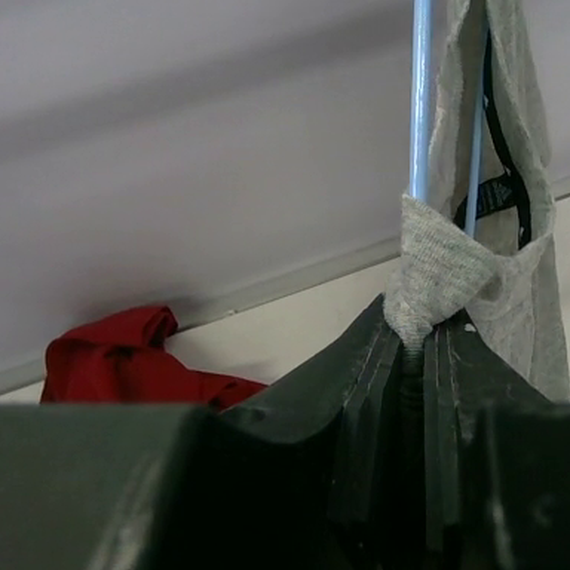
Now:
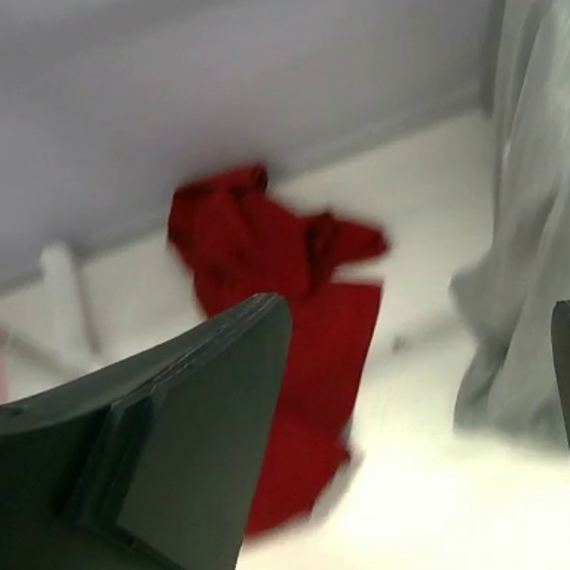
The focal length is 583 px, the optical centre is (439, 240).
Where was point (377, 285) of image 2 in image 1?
hidden
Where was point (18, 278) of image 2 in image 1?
out of view
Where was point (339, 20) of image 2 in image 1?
[260, 150]
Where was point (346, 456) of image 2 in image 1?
out of view
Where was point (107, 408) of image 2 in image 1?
on the gripper
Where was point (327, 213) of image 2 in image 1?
[234, 381]
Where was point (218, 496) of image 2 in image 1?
on the gripper
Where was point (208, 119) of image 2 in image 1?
[96, 256]
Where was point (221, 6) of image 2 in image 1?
[97, 139]
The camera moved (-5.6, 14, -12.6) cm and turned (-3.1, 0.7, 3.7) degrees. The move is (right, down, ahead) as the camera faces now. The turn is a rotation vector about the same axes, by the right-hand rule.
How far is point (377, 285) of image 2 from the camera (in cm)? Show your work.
In image 1: hidden, so can't triangulate
Estimated depth: about 64.8 cm
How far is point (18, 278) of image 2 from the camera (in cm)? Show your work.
In image 1: out of view, so can't triangulate
Estimated depth: about 68.3 cm
